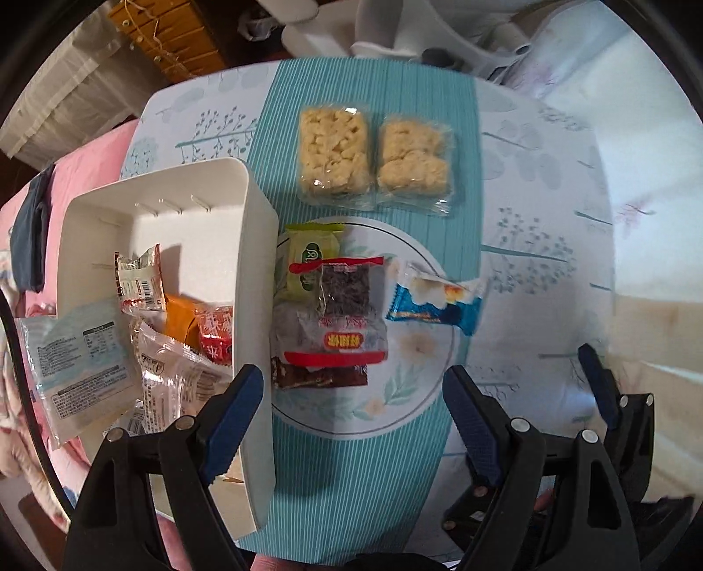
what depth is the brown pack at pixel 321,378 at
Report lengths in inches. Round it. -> Roughly 9 inches.
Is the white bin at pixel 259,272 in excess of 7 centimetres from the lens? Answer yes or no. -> Yes.
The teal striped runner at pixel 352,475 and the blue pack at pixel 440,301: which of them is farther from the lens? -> That would be the teal striped runner.
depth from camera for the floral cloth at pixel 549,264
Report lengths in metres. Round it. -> I'd say 0.22 metres.
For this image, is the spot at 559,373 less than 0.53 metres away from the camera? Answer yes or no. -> Yes.
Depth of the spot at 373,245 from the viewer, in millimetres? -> Looks like 230 millimetres.
